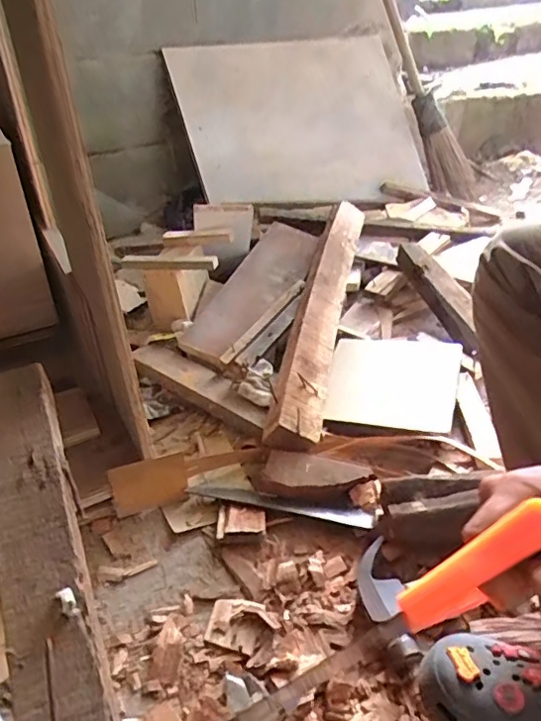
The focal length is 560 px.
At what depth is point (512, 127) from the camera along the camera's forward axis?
6.147 feet

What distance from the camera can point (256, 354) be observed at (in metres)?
0.854

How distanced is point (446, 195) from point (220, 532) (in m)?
1.230

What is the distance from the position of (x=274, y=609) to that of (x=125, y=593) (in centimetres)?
16.8

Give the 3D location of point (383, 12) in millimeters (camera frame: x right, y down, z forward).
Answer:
(314, -965, 1550)

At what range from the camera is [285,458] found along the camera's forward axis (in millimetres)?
707

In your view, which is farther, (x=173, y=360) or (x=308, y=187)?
(x=308, y=187)

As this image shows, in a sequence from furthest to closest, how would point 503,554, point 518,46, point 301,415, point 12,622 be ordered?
point 518,46 → point 301,415 → point 12,622 → point 503,554

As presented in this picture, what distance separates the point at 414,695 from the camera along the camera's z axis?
0.513 meters

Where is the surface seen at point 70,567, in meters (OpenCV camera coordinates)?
(-0.150, 0.156, 0.421)

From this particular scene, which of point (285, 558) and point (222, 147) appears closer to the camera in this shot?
point (285, 558)

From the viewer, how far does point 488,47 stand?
7.022ft

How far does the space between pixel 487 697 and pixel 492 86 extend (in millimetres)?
1898

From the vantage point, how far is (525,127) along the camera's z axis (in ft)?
6.223

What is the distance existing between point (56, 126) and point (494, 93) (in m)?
1.669

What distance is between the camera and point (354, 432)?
2.566 ft

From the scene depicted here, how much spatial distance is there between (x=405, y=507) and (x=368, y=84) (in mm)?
1345

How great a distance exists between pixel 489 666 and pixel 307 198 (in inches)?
43.82

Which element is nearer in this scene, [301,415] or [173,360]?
[301,415]

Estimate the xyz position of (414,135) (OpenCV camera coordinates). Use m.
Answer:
(0.405, -0.634, 1.573)

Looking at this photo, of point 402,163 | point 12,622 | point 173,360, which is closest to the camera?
point 12,622

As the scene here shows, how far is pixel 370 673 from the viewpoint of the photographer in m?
0.531

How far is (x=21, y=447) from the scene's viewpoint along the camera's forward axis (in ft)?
1.623
